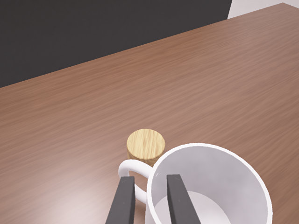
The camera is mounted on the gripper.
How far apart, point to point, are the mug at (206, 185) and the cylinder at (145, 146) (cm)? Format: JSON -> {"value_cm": 8.0}
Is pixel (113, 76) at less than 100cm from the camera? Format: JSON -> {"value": true}
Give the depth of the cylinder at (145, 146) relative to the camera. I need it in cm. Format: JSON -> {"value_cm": 28.0}
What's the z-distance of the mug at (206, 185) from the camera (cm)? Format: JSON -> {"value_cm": 24.7}
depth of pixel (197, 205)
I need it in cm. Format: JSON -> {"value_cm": 25.3}
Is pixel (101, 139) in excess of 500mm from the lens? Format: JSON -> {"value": false}
